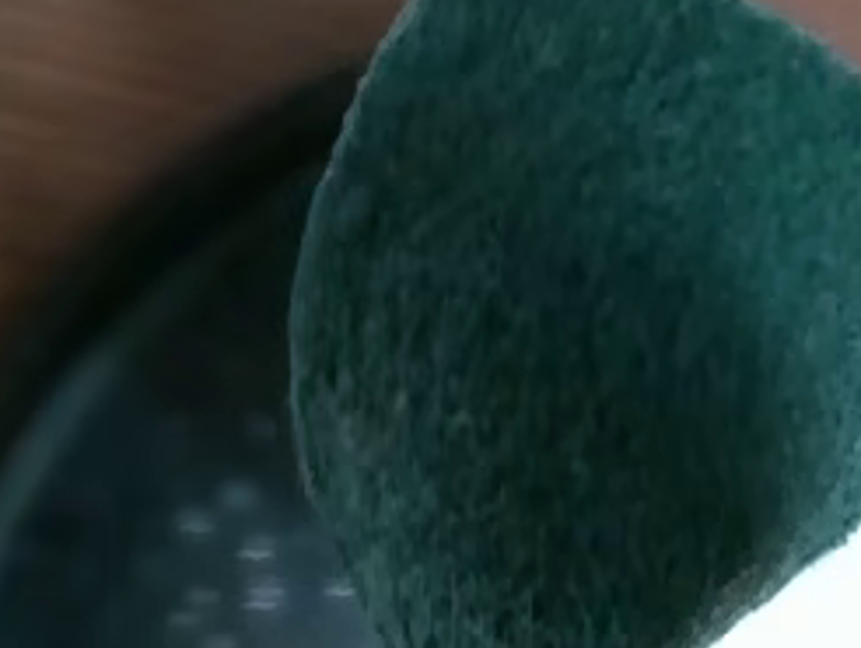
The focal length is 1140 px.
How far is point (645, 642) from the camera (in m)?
0.084
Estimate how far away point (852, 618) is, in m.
0.248
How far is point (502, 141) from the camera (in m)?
0.097
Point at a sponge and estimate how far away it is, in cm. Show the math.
Pixel: (666, 299)
Edge pixels: (357, 579), (852, 70)
Apparent size = √((852 - 357)² + (579 - 70)²) = 710 px
Real size ≈ 6.3 cm
Distance from the camera = focal length × real size / apparent size = 1140 × 6.3 / 710 = 10.1 cm
